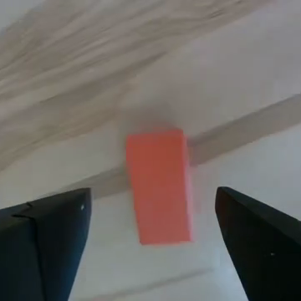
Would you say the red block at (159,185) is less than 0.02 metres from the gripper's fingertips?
no

